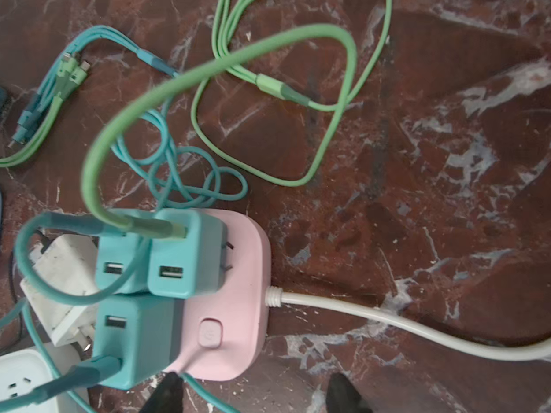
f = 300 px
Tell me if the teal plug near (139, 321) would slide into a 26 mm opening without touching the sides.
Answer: Nope.
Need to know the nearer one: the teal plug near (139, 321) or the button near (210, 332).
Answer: The teal plug.
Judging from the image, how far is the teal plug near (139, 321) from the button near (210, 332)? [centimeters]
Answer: 4.9 cm.
